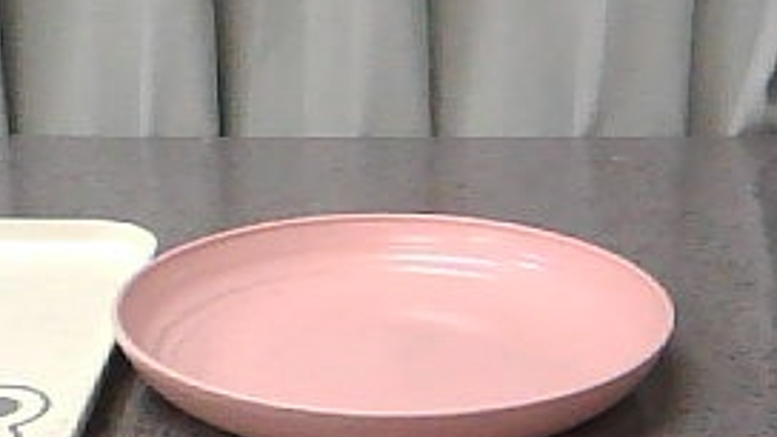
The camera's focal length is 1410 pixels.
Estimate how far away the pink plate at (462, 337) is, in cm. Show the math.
True size ≈ 18.6 cm
Edges: (118, 337), (667, 337)
Size in the image = 667 − 118 = 549 px
Distance = focal length × true size / size in the image = 1410 × 18.6 / 549 = 47.8 cm
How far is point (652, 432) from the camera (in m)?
0.466
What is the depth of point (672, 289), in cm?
59.5
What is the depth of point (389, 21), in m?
0.837
